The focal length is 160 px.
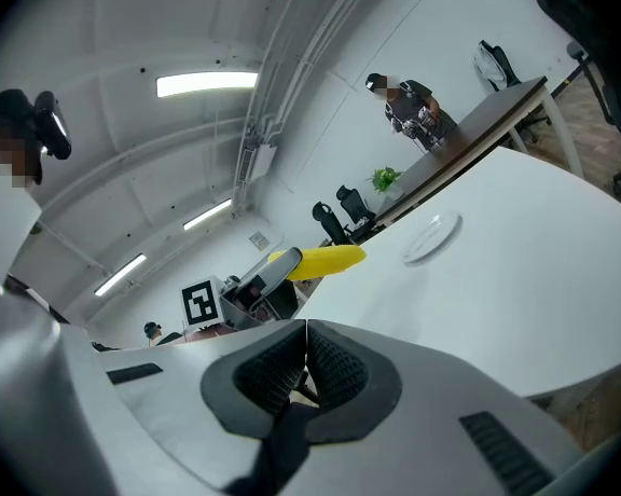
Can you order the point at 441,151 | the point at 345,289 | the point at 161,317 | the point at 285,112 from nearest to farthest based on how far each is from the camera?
the point at 345,289, the point at 441,151, the point at 285,112, the point at 161,317

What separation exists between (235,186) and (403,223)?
3.87m

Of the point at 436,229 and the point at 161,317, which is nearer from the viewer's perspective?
the point at 436,229

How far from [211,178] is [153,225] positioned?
5.577 feet

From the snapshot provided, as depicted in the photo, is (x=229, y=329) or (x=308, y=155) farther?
(x=308, y=155)

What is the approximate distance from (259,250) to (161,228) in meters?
2.86

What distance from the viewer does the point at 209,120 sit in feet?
7.00

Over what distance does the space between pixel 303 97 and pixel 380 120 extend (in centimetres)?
152.2

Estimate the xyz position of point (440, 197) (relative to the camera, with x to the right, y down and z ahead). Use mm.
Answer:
(445, -168, 461)

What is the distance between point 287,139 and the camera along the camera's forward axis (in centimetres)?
320.4

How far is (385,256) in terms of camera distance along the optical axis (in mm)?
509

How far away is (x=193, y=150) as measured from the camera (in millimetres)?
2142

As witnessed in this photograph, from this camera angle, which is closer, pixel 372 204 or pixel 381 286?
pixel 381 286

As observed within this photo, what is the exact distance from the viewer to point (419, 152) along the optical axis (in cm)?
207.5

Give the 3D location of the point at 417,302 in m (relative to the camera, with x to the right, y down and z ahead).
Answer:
(0.191, 0.098, 0.256)

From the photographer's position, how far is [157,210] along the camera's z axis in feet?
8.45

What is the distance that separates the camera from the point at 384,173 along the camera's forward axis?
88.8 centimetres

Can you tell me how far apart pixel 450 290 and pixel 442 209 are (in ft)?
1.02

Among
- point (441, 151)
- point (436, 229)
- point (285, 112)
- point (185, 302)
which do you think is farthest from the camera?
point (285, 112)

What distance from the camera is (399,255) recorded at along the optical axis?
0.44m

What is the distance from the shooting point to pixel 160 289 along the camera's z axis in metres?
3.20

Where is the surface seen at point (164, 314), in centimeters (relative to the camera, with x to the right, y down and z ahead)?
(-363.1, 169.4, 307.7)

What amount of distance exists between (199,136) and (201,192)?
4.866 ft
